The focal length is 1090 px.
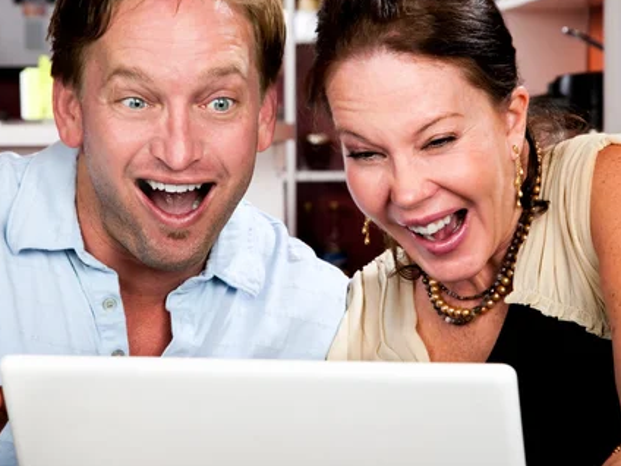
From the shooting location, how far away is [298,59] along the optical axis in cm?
585

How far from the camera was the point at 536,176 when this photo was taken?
1.57m

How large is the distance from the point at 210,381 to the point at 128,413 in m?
0.07

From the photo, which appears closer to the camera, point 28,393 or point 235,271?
point 28,393

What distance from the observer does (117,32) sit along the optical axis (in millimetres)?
1551

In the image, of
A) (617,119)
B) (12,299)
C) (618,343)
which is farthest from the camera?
(617,119)

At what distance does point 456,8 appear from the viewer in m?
1.46

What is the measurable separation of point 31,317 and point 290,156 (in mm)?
4120

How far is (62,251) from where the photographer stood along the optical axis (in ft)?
5.25

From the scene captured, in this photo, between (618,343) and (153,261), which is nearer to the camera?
(618,343)

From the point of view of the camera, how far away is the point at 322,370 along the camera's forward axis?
0.79 metres

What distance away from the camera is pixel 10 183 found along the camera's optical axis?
5.45 feet

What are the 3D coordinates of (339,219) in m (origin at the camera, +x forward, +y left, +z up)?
(5.92, -0.16, 0.08)

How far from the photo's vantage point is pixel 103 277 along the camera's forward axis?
159 cm

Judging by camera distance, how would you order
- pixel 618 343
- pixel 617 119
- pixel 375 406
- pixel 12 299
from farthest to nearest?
1. pixel 617 119
2. pixel 12 299
3. pixel 618 343
4. pixel 375 406

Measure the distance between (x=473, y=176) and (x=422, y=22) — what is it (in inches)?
8.5

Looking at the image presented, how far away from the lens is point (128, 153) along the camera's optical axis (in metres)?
1.53

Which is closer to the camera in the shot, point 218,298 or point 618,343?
point 618,343

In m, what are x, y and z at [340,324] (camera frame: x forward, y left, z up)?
(1.67, -0.05, -0.14)

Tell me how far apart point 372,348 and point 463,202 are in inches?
11.6

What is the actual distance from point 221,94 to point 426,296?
443mm

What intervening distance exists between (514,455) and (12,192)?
1.06m

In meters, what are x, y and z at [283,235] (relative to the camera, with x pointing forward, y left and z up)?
(1.81, 0.04, 0.00)
